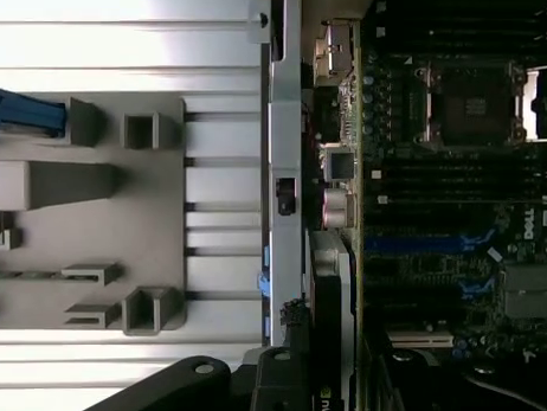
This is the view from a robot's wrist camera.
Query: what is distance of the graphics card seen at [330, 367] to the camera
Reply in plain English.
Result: Its depth is about 13.5 centimetres.
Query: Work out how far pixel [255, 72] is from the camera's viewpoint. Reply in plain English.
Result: 40.2 centimetres.
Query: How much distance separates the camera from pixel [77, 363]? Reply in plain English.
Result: Roughly 43.4 centimetres from the viewpoint.
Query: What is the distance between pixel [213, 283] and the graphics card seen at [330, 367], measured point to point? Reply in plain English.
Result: Around 29.4 centimetres, point to point.
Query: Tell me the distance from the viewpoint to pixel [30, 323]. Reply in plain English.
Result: About 42.6 centimetres.
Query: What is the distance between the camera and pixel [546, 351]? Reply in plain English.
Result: Looks like 39.3 centimetres.
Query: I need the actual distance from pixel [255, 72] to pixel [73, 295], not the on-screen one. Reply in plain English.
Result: About 25.0 centimetres apart.
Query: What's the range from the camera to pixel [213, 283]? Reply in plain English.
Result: Depth: 42.0 centimetres.
